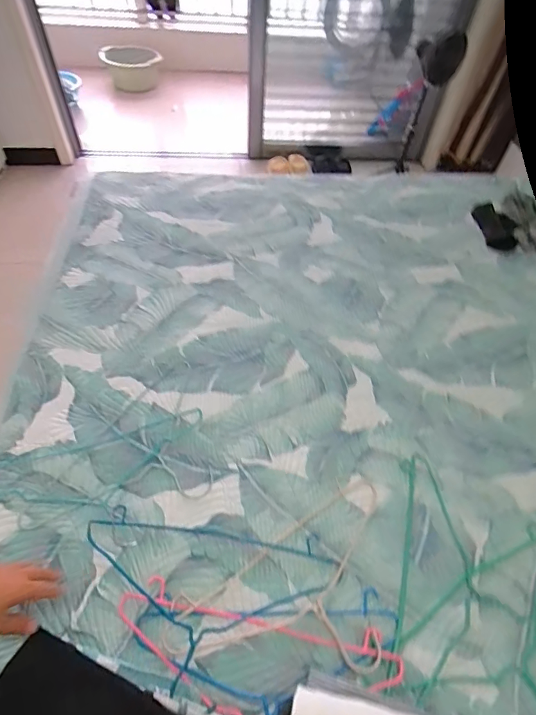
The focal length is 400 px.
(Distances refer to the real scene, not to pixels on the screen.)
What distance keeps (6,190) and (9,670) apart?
2.22 metres

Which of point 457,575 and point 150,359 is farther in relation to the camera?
point 150,359

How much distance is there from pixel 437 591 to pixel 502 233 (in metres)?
1.00

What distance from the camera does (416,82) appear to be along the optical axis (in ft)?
6.98

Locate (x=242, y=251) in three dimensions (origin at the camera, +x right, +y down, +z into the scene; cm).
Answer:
(-6.6, -27.9, 104.6)

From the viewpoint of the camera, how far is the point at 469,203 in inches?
48.64

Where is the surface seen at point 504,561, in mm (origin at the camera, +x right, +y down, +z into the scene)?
(377, 325, 636)

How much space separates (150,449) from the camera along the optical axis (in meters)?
0.71

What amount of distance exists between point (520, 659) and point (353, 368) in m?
0.52

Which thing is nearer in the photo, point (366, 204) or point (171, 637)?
point (171, 637)

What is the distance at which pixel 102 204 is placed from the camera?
3.654 ft

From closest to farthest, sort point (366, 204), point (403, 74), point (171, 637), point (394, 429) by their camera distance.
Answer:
point (171, 637), point (394, 429), point (366, 204), point (403, 74)

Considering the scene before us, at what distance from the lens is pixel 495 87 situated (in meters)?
1.90

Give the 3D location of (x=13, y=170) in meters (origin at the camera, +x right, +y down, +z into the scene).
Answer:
(-1.366, -1.001, 2.141)

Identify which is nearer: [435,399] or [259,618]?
[259,618]

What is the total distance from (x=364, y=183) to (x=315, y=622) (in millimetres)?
1212

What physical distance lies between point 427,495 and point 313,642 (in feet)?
0.99

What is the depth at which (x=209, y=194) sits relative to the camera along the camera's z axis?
1156mm

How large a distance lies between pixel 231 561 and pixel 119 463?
0.25m

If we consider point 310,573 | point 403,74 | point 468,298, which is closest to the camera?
point 310,573

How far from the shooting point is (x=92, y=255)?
39.60 inches

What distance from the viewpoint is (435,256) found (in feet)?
3.61

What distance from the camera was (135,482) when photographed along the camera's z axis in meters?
0.68
